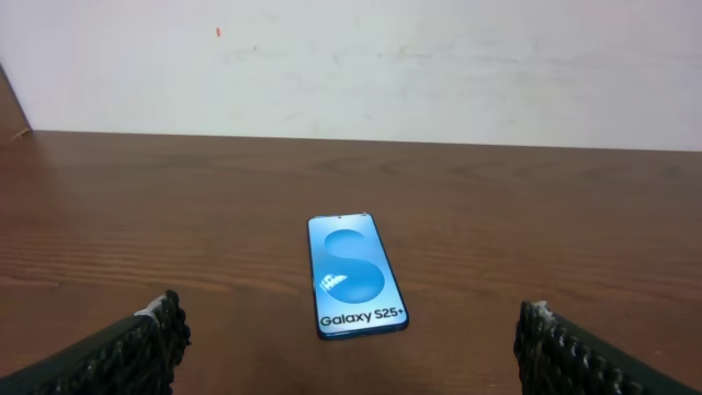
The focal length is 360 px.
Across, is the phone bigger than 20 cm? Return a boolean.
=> False
